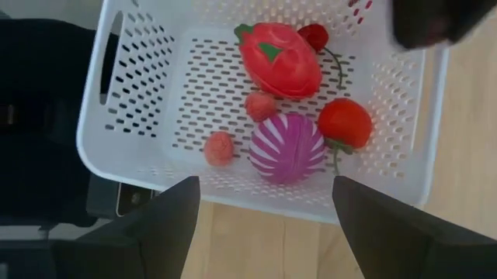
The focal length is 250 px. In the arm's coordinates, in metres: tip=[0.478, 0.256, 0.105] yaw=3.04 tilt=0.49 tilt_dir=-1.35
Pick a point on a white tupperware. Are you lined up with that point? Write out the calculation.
White tupperware: pixel (404, 147)
Spot straight below the gripper: (277, 178)
Offset right in the image ≈ 0.077 m
Offset up in the image ≈ 0.020 m
Image right, in the arm's axes = (cos(yaw), sin(yaw)) = (cos(3.04), sin(3.04)) = (-0.995, 0.101)
Image up, in the arm's axes = (-sin(yaw), cos(yaw)) = (-0.101, -0.995)
Move = offset right × image right + offset up × image up = 0.077 × (-0.995, 0.101) + 0.020 × (-0.101, -0.995) = (-0.079, -0.012) m
Target = tip + move = (0.478, 0.256) + (-0.079, -0.012) = (0.399, 0.244) m
Distance to move = √((-0.079)² + (-0.012)²) = 0.080 m
Lined up (within 0.02 m)? 0.080 ≥ 0.02, so no
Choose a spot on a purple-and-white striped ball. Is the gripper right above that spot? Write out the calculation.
Purple-and-white striped ball: pixel (286, 147)
Spot straight below the gripper: (277, 178)
Offset right in the image ≈ 0.007 m
Offset up in the image ≈ 0.021 m
Image right, in the arm's axes = (cos(yaw), sin(yaw)) = (cos(3.04), sin(3.04)) = (-0.995, 0.101)
Image up, in the arm's axes = (-sin(yaw), cos(yaw)) = (-0.101, -0.995)
Move = offset right × image right + offset up × image up = 0.007 × (-0.995, 0.101) + 0.021 × (-0.101, -0.995) = (-0.009, -0.020) m
Target = tip + move = (0.478, 0.256) + (-0.009, -0.020) = (0.469, 0.236) m
Distance to move = √((-0.009)² + (-0.020)²) = 0.022 m
Lined up (within 0.02 m)? 0.022 ≥ 0.02, so no
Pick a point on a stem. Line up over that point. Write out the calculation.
Stem: pixel (340, 68)
Spot straight below the gripper: (277, 178)
Offset right in the image ≈ 0.053 m
Offset up in the image ≈ 0.093 m
Image right, in the arm's axes = (cos(yaw), sin(yaw)) = (cos(3.04), sin(3.04)) = (-0.995, 0.101)
Image up, in the arm's axes = (-sin(yaw), cos(yaw)) = (-0.101, -0.995)
Move = offset right × image right + offset up × image up = 0.053 × (-0.995, 0.101) + 0.093 × (-0.101, -0.995) = (-0.062, -0.087) m
Target = tip + move = (0.478, 0.256) + (-0.062, -0.087) = (0.416, 0.169) m
Distance to move = √((-0.062)² + (-0.087)²) = 0.107 m
Lined up to begin with (within 0.02 m)? 0.107 ≥ 0.02, so no
